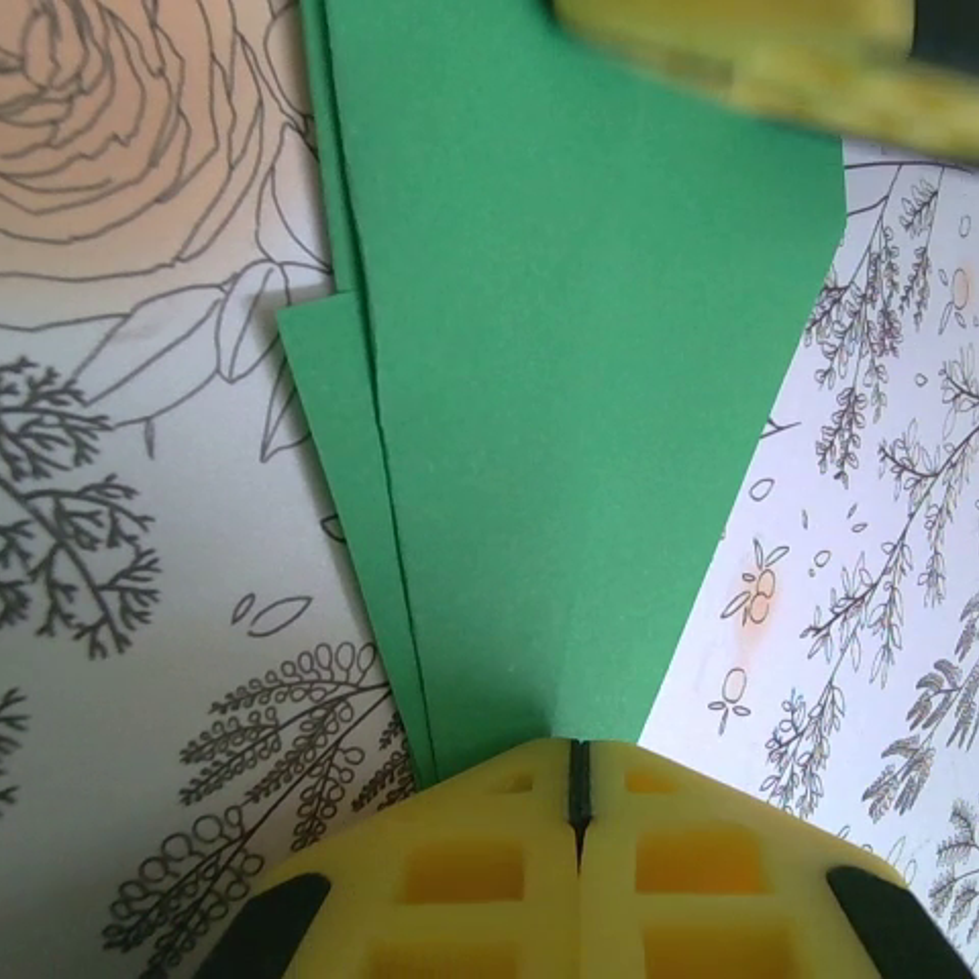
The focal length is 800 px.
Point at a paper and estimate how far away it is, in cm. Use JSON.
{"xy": [576, 408], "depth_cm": 9.4}
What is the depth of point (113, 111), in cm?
6.1
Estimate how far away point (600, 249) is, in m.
0.10
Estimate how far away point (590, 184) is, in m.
0.09
